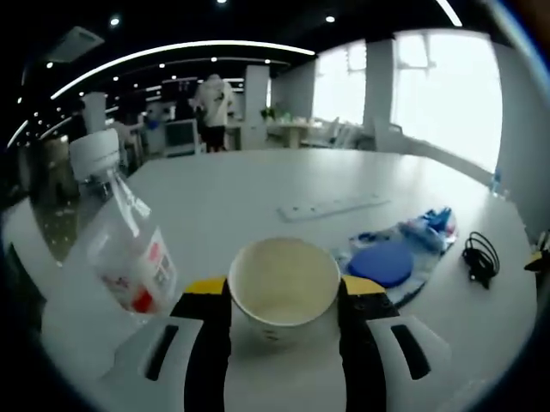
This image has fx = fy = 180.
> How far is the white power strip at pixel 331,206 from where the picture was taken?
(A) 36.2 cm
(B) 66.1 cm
A
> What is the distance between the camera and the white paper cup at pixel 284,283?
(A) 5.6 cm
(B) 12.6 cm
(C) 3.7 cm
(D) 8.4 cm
B
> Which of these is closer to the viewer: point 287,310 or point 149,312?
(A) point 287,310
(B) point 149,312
B
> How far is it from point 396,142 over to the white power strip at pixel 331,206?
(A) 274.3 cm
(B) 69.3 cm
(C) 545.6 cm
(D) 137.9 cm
D
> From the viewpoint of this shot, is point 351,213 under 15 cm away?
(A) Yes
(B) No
B
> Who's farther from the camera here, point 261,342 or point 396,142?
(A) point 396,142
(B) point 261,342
A
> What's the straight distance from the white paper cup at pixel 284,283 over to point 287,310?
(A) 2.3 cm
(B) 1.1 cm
A
